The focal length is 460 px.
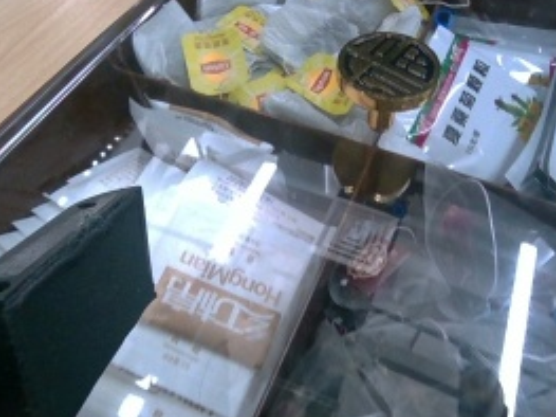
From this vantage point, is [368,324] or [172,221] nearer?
[368,324]

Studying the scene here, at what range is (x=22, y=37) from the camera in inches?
12.08

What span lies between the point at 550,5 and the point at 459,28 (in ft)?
0.150

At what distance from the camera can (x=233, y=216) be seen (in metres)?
0.176

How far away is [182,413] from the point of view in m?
0.146

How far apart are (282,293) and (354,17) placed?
0.473 ft

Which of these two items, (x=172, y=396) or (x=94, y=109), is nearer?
(x=172, y=396)

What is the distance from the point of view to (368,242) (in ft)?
0.528

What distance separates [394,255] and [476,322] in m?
0.033

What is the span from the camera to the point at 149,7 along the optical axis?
214mm

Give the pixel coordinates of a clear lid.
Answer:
(466, 286)

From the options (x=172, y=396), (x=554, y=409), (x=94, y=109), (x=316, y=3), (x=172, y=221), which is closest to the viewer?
(x=554, y=409)

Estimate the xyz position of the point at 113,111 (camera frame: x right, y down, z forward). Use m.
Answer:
(-0.073, -0.044, 0.212)

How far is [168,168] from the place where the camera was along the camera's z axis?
205 mm

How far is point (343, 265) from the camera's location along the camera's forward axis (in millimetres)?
158

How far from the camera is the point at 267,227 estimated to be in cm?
17.7

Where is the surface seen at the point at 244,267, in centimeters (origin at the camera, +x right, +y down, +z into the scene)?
(-1.2, 2.1, 16.8)

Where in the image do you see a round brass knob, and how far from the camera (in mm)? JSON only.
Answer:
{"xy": [392, 68], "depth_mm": 137}

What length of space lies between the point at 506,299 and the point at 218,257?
9.8 centimetres
